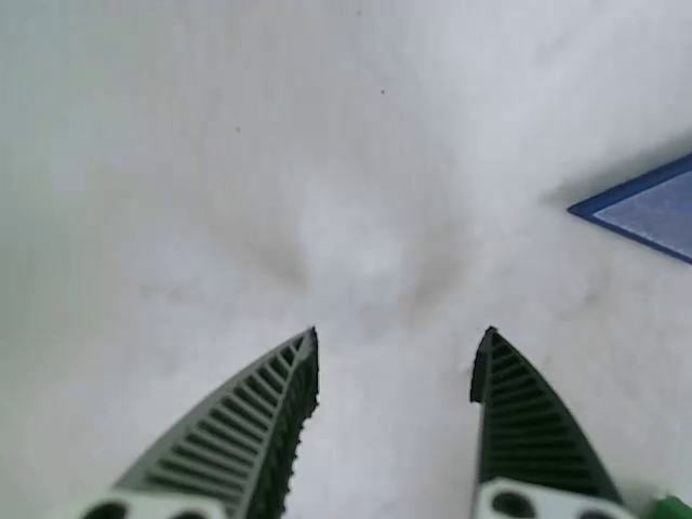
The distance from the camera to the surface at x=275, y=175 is 12.4 centimetres.
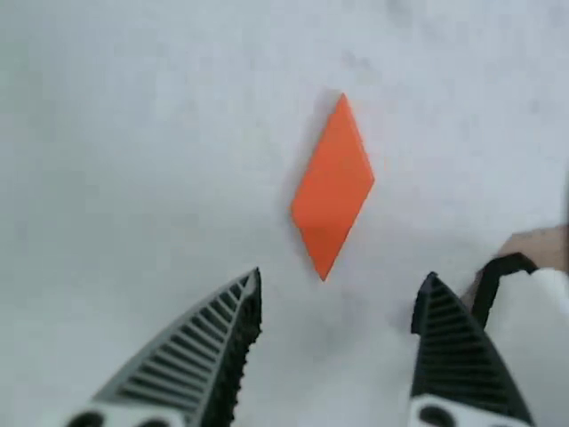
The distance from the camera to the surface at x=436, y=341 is 9.6 centimetres.
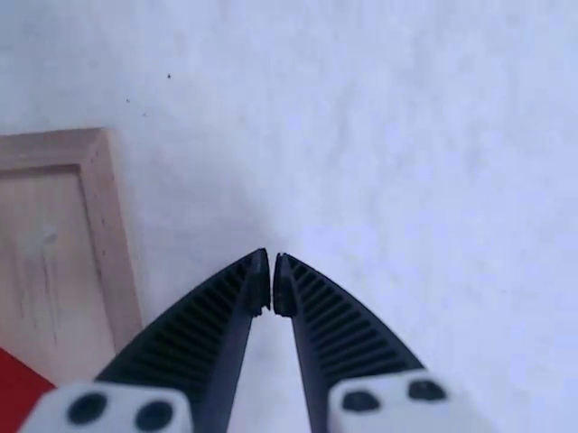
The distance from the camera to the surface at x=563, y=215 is 13.6 centimetres.
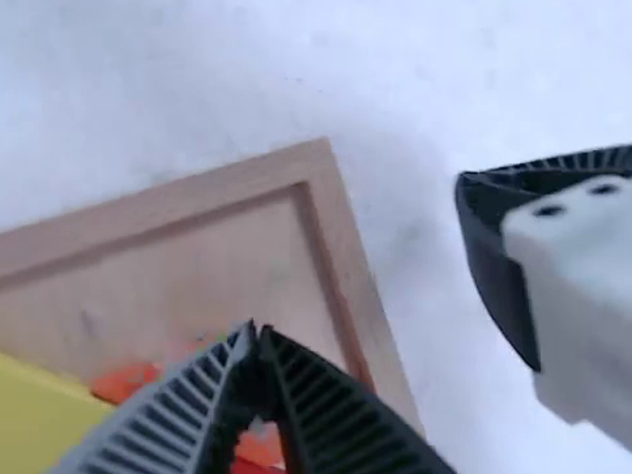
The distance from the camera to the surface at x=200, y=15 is 16.0 centimetres.
